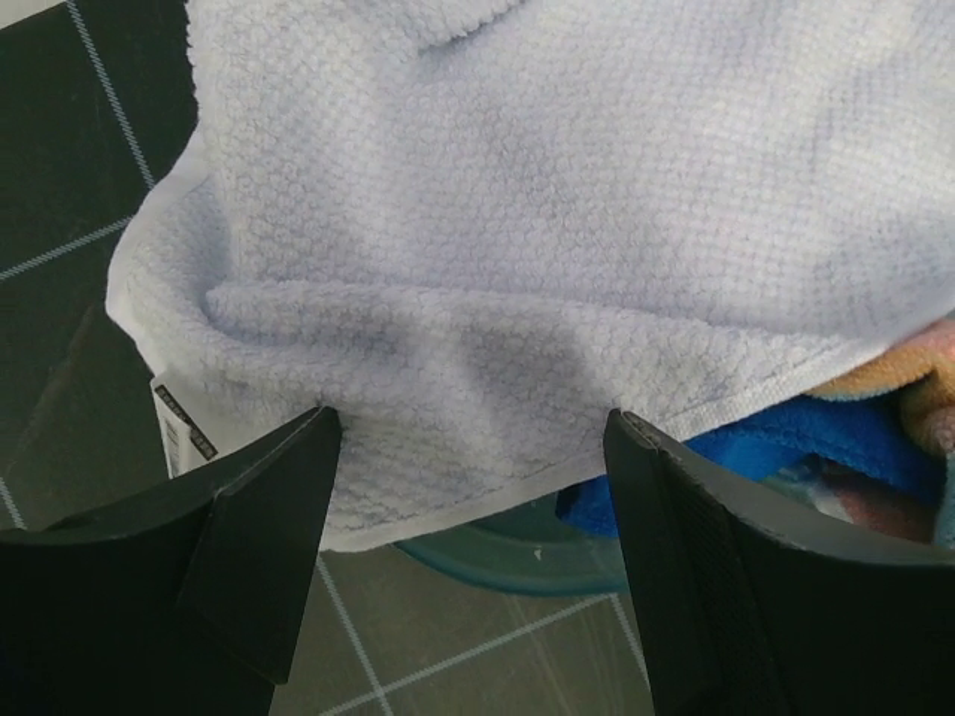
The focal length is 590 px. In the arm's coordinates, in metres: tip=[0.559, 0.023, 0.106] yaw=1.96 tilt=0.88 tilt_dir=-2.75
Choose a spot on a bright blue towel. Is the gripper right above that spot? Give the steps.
Bright blue towel: pixel (776, 449)
Going straight down, the gripper lands at: (469, 426)
Offset right in the picture ≈ 0.091 m
Offset up in the picture ≈ -0.008 m
Picture right, in the arm's axes = (cos(yaw), sin(yaw)) = (cos(1.96), sin(1.96)) = (-0.379, 0.925)
Picture up, in the arm's axes = (-sin(yaw), cos(yaw)) = (-0.925, -0.379)
Move = offset right * picture right + offset up * picture up = 0.091 * (-0.379, 0.925) + (-0.008) * (-0.925, -0.379) = (-0.027, 0.087) m
Goal = tip + move = (0.559, 0.023) + (-0.027, 0.087) = (0.532, 0.110) m
Distance to move = sqrt((-0.027)^2 + 0.087^2) = 0.091 m
Lined up (within 0.02 m)? 0.091 >= 0.02, so no
